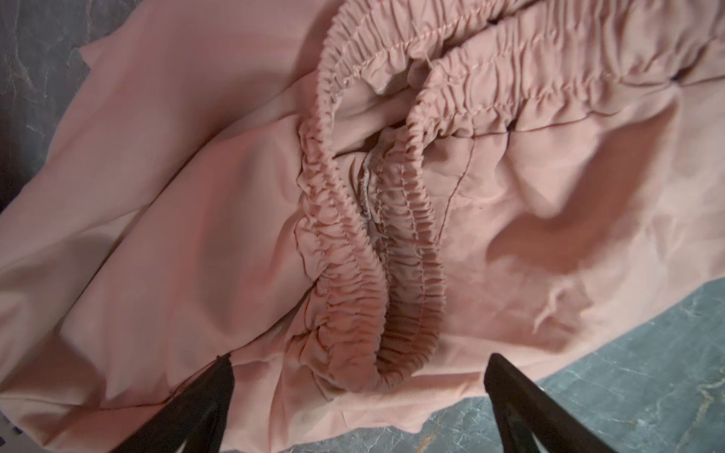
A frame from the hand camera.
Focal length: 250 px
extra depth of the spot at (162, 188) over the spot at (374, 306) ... 5.3 centimeters.
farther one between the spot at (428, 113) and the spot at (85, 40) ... The spot at (85, 40).
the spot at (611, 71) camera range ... 8.6 centimeters.
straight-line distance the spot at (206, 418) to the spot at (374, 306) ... 6.5 centimeters.
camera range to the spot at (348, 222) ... 10.4 centimeters.
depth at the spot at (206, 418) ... 8.0 centimeters.
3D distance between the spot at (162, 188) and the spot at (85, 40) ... 14.5 centimeters.
